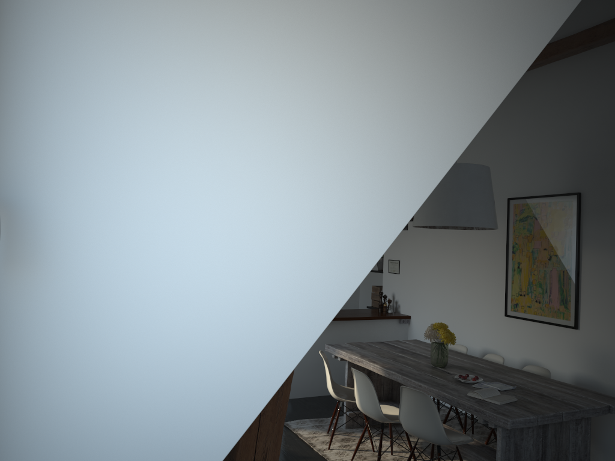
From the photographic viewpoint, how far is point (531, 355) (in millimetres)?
5015

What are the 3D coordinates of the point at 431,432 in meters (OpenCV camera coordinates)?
(0.85, 1.38, 3.63)

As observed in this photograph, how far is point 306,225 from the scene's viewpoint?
121 centimetres

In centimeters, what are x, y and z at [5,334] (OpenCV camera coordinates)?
(-54, 19, 95)

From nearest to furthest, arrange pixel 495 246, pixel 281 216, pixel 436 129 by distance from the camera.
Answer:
1. pixel 281 216
2. pixel 436 129
3. pixel 495 246

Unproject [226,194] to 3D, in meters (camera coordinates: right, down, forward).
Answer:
(-0.17, -0.08, 1.13)

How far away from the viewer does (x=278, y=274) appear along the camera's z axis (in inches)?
46.5

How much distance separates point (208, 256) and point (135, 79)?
0.38 m

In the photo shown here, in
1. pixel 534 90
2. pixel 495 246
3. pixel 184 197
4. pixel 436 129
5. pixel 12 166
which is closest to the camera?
pixel 12 166

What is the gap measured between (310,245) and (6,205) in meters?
0.61

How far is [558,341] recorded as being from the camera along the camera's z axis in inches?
187

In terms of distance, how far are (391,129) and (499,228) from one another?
450cm

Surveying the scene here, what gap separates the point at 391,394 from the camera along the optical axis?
5.35 m

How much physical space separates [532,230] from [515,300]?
2.31 ft

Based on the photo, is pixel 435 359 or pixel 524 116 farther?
pixel 524 116

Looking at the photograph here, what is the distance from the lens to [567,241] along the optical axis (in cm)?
469

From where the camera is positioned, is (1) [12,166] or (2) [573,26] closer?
(1) [12,166]

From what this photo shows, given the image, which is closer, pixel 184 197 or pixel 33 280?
pixel 33 280

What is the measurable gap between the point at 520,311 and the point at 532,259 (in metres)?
0.53

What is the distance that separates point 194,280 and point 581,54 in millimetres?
4746

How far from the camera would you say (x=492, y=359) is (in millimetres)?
5009

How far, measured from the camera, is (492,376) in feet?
13.8

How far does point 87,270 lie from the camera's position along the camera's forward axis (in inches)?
39.9
